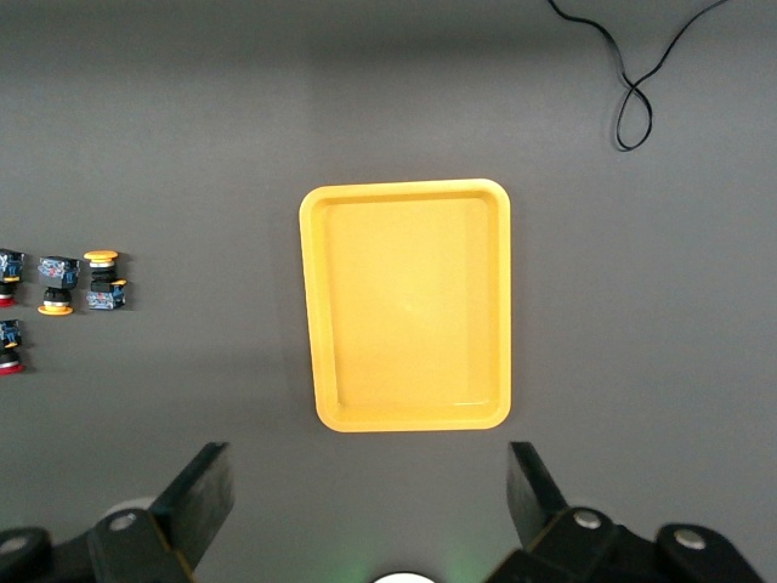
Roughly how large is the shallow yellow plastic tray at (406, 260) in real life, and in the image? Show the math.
Physical size ≈ 33.3 cm
Opposite edges: (404, 184), (410, 429)
Size in the image = √((410 - 404)² + (429 - 184)²) = 245 px
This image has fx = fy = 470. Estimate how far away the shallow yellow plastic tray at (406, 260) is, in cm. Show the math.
Distance = focal length · physical size / size in the image = 470 · 33.3 / 245 = 63.9 cm
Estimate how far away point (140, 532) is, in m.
0.101
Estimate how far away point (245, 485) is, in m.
0.715
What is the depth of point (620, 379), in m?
0.647
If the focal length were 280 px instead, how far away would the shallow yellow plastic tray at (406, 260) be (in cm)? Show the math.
Distance = focal length · physical size / size in the image = 280 · 33.3 / 245 = 38.1 cm
